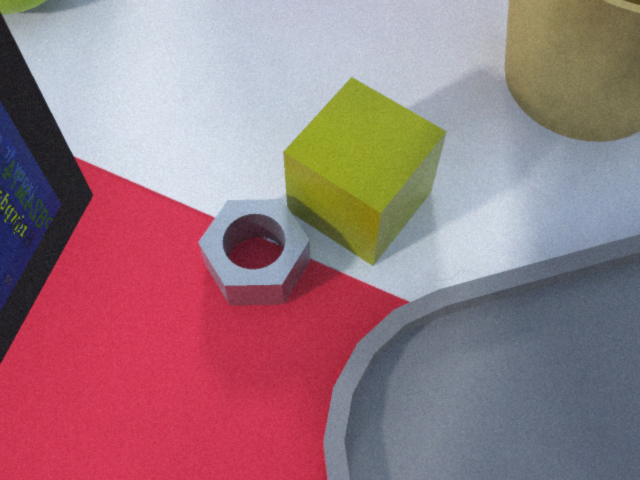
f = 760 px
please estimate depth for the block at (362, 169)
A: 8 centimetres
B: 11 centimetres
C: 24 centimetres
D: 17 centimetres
C

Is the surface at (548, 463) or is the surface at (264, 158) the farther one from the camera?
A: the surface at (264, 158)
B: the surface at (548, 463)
A

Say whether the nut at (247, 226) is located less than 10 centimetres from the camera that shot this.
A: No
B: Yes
A

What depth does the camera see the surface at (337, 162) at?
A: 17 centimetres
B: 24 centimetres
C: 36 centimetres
B

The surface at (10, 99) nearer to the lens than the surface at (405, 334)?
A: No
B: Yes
B

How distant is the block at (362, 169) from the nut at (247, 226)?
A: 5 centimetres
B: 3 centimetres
A

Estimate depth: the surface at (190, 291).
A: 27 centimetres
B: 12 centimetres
A

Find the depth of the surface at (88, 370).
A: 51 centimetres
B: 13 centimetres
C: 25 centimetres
C

